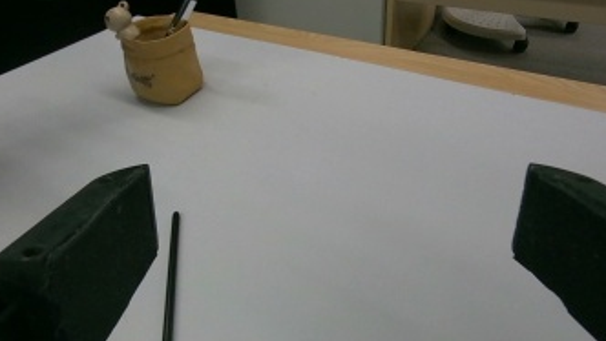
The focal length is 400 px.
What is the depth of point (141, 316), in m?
0.243
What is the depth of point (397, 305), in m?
0.237
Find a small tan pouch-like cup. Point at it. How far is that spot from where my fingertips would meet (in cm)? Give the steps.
Where the fingertips would meet: pixel (329, 178), depth: about 11.2 cm
Small tan pouch-like cup: pixel (163, 68), depth: about 41.2 cm
Ahead = object depth - fingertip depth = 41.2 - 11.2 = 30.0 cm
Right of the fingertips: about -14.9 cm
Down from the fingertips: about -9.7 cm
Distance = sqrt(ahead^2 + right^2 + down^2) = sqrt(30.0^2 + (-14.9)^2 + (-9.7)^2) = 34.9 cm
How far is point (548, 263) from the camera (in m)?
0.084
